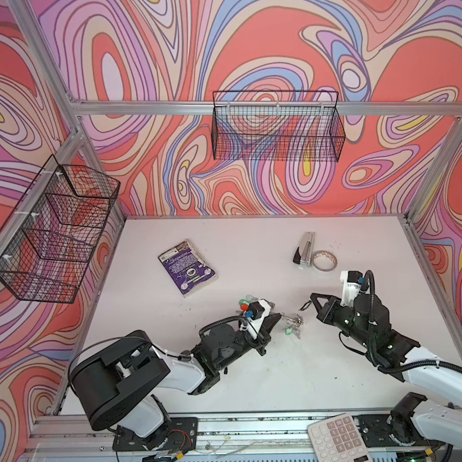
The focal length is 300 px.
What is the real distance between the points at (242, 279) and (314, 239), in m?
0.331
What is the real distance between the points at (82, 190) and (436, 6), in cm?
113.7
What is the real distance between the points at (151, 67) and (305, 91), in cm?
45.4
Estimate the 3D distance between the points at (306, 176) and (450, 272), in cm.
60.5
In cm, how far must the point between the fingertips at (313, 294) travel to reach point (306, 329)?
16.1
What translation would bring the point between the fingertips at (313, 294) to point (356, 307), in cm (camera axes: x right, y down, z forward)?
5.4, -0.4, -19.2
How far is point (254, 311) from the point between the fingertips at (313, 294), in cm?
21.7
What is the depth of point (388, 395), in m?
0.816
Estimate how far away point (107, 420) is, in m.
0.439
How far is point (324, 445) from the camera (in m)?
0.720
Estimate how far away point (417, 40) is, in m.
0.820
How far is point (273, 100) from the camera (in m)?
0.941
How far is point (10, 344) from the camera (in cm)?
70.0
